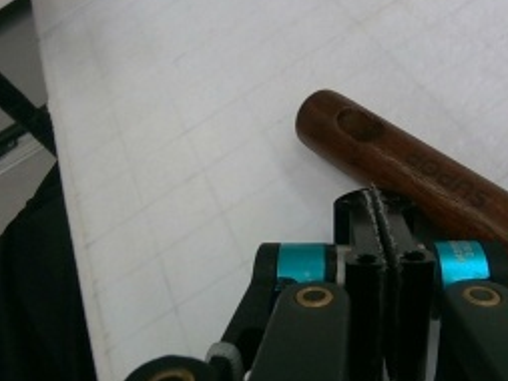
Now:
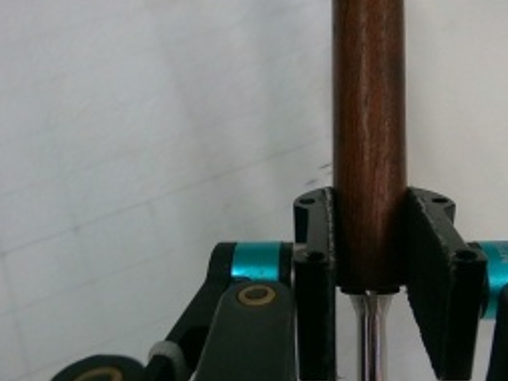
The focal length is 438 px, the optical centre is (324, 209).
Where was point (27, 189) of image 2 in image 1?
hidden
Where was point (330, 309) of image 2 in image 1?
on the gripper
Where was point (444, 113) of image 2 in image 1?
out of view
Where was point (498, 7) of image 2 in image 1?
out of view
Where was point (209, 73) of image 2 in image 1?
[451, 65]
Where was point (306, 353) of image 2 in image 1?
on the gripper
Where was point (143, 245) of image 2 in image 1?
hidden
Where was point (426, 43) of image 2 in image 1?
out of view
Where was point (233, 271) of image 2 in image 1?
on the gripper
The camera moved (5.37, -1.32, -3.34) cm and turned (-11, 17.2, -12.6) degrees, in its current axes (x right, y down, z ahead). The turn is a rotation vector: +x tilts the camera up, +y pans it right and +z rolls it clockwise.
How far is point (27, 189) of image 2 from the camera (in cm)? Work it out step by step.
In image 1: hidden, so can't triangulate
Depth by eye: about 14.7 cm
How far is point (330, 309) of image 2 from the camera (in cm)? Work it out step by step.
In image 1: it moves with the camera, so can't triangulate
Depth by eye: about 7.5 cm
